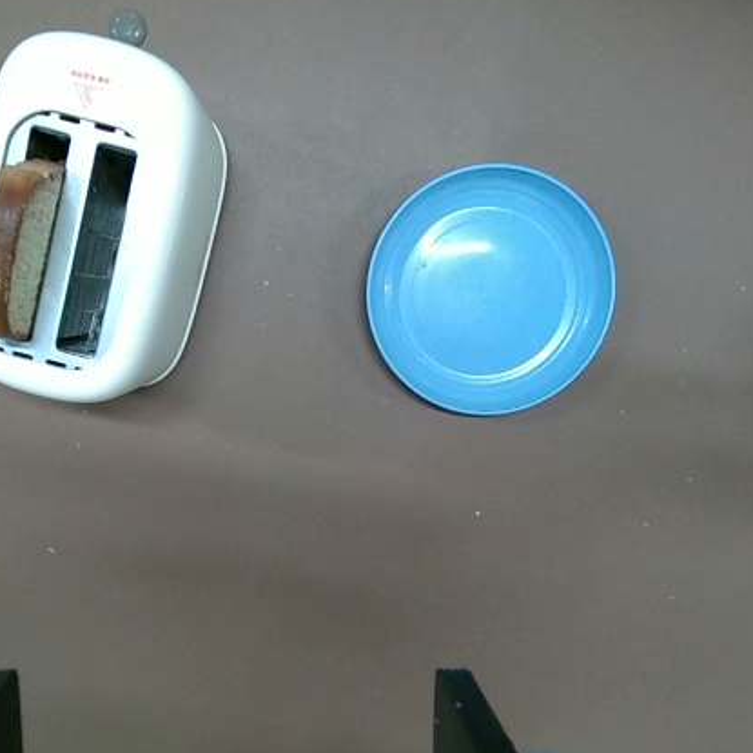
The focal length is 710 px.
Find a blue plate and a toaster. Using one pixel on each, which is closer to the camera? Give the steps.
Blue plate: at (492, 269), depth ≈ 57.0 cm
Toaster: at (84, 102), depth ≈ 41.3 cm
Compare the depths: 41.3 < 57.0
Closer: toaster
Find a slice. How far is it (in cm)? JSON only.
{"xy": [24, 200], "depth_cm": 38.2}
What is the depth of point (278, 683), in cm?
64.5
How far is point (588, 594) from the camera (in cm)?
62.1
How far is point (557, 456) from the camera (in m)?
0.602
